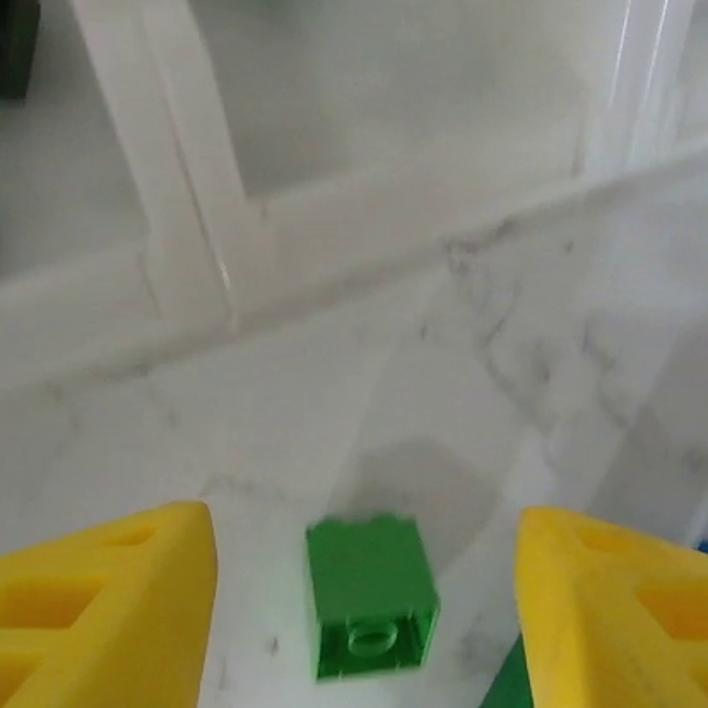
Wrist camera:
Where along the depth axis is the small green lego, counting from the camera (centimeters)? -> about 17 cm
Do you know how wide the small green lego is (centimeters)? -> about 3 cm
